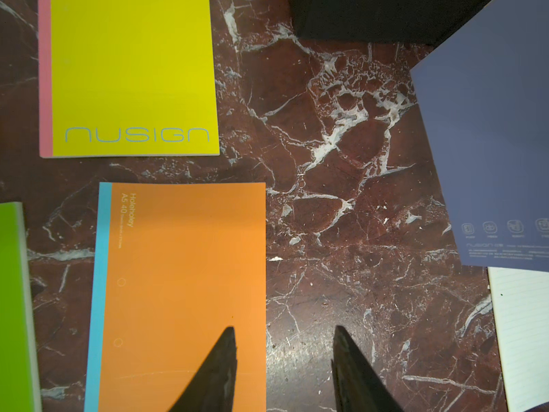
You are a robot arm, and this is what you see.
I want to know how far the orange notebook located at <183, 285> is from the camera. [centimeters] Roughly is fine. 21
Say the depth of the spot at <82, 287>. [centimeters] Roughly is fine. 21
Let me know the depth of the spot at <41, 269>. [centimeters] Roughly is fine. 20
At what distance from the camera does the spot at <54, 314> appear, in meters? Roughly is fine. 0.20
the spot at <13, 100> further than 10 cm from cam yep
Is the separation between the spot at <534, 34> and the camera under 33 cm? yep
